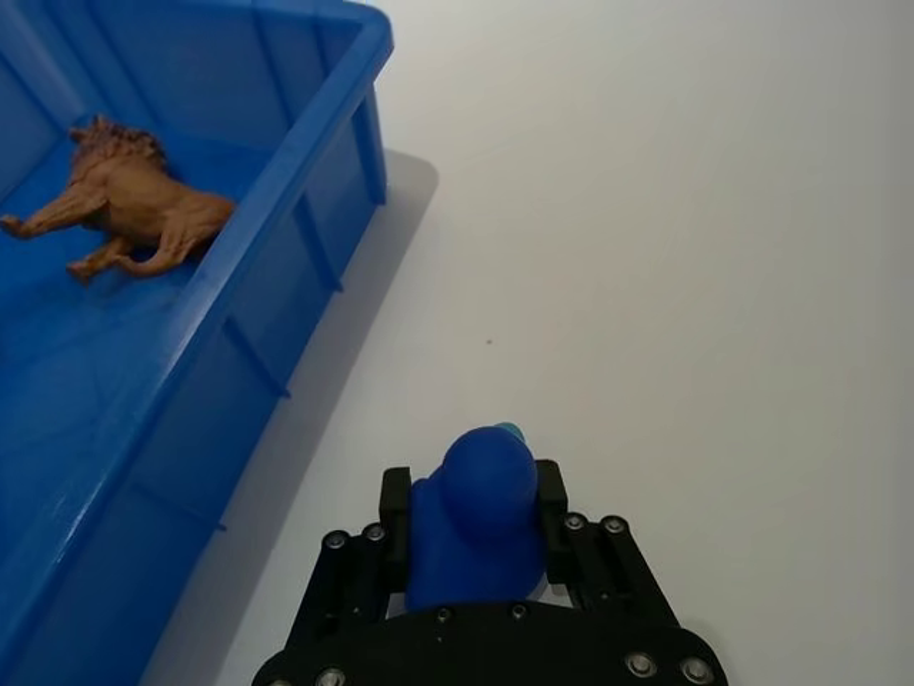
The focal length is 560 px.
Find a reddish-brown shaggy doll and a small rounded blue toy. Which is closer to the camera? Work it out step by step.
Reddish-brown shaggy doll: pixel (126, 199), depth: about 20.8 cm
Small rounded blue toy: pixel (476, 520), depth: about 15.3 cm
Compare the depths: 15.3 < 20.8
Closer to the camera: small rounded blue toy
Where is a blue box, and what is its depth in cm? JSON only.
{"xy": [307, 159], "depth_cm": 16.1}
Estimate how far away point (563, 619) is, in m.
0.110
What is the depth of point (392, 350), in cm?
20.8
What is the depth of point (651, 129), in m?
0.266
